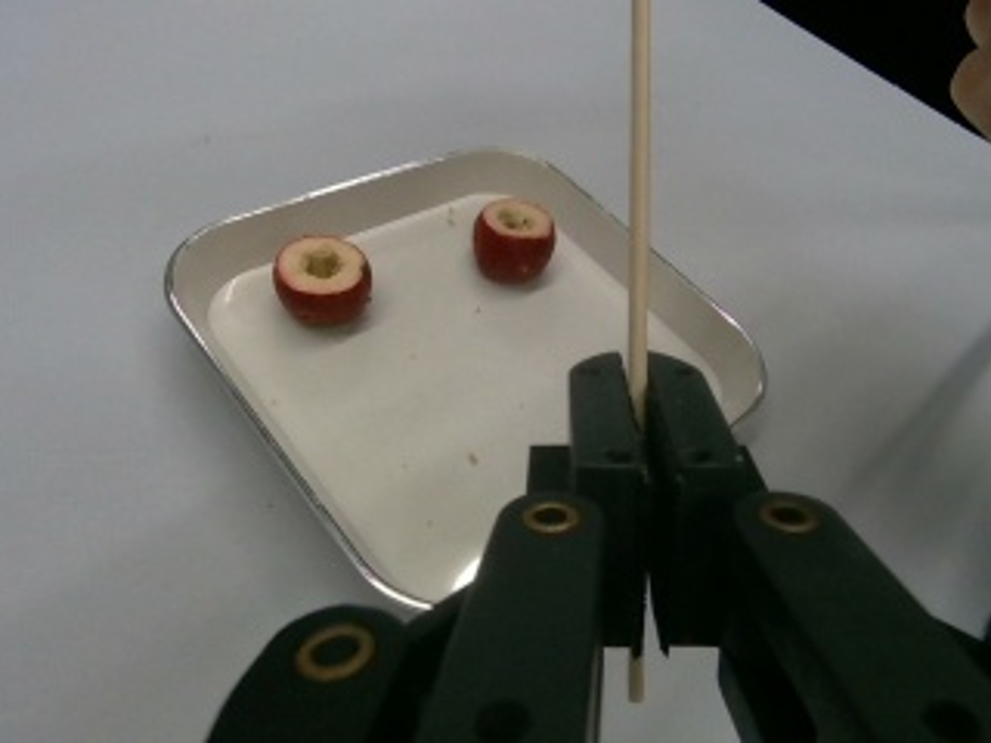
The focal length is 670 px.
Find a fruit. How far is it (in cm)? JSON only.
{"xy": [320, 264], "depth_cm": 21.1}
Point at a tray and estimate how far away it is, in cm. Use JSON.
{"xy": [404, 404], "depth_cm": 20.2}
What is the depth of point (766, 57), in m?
0.45
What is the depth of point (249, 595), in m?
0.16
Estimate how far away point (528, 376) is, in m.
0.22
